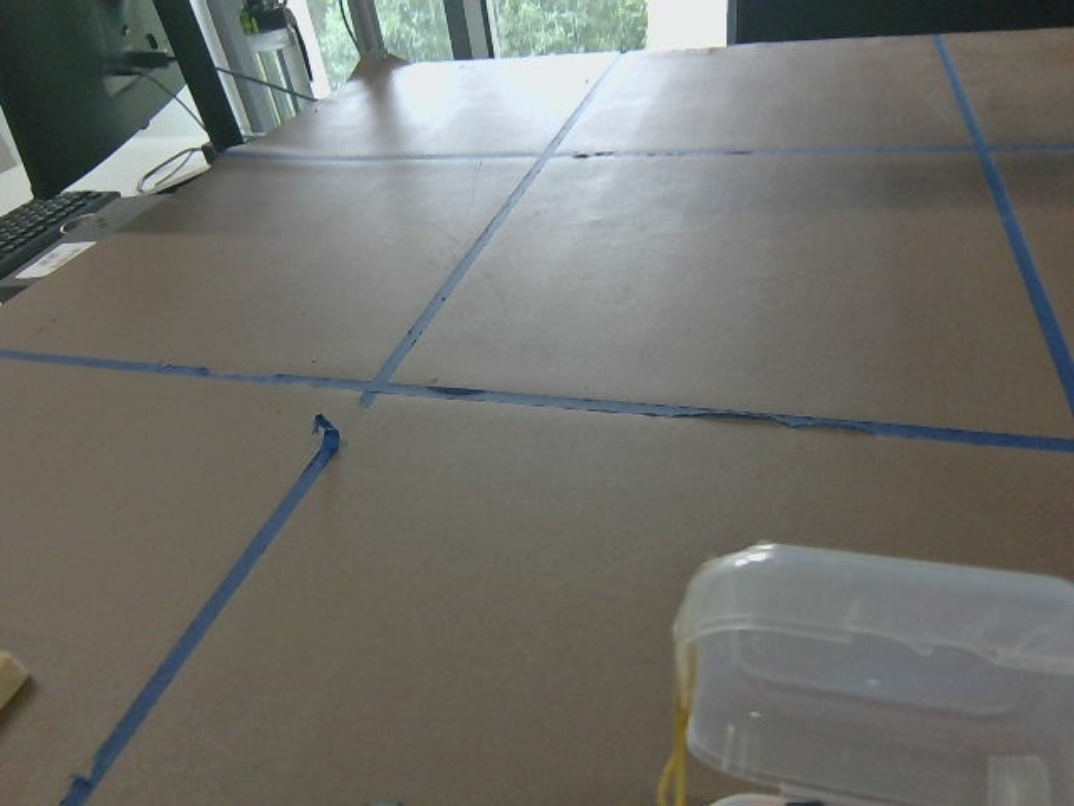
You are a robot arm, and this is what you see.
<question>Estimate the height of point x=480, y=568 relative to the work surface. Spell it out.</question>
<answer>zero millimetres</answer>
